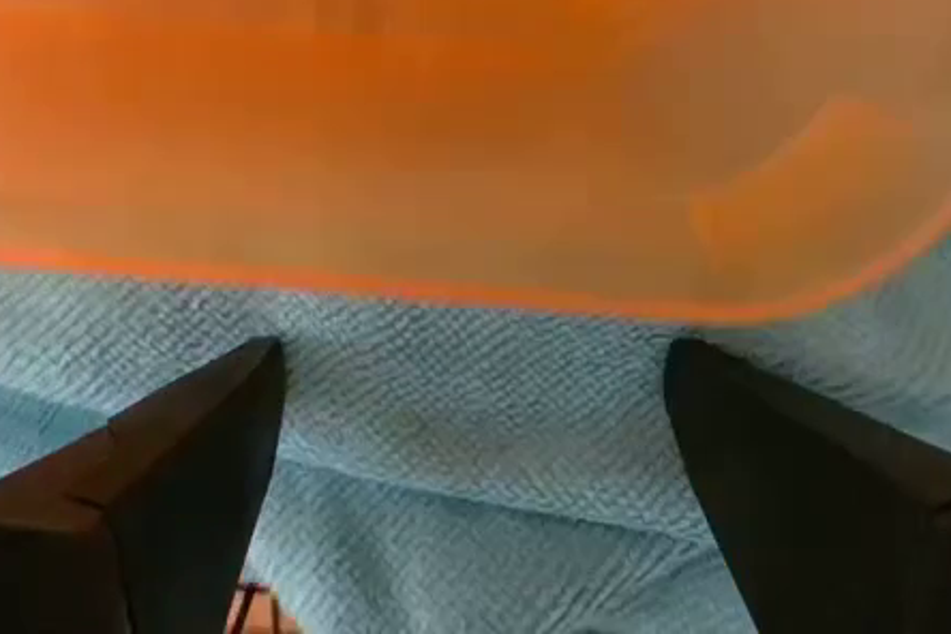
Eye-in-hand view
how much to nudge the hand left or right for the teal towel at <459, 399>
Answer: Just about 4 mm left.
